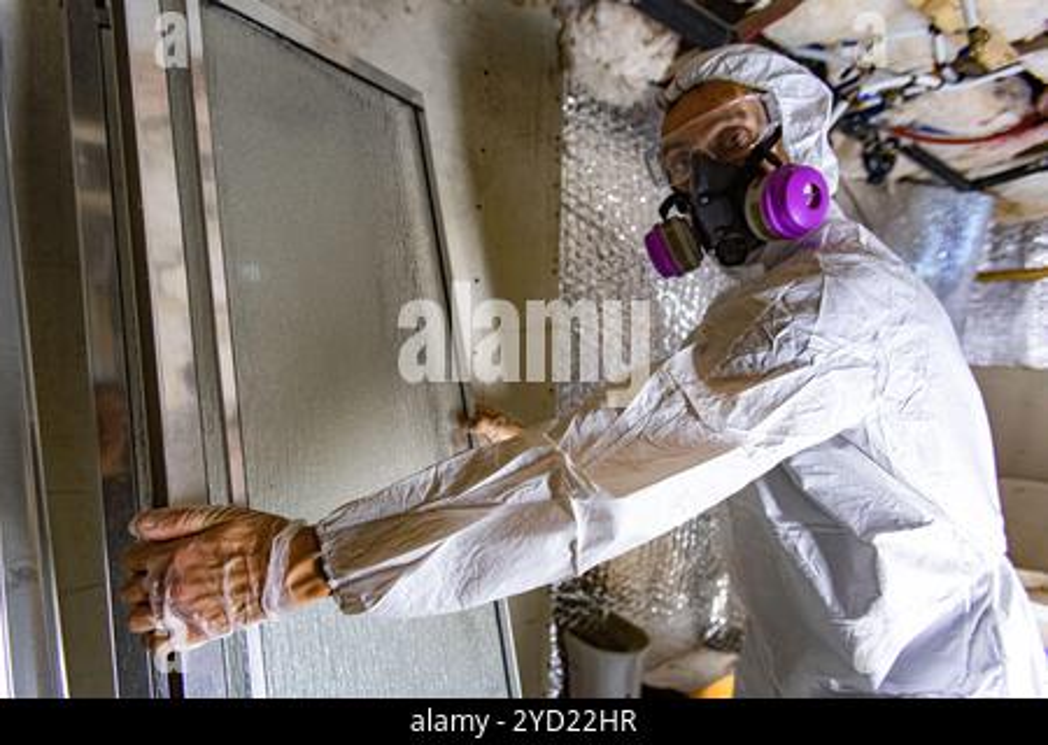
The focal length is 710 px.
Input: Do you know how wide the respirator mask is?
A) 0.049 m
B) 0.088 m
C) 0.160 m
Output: C) 0.160 m
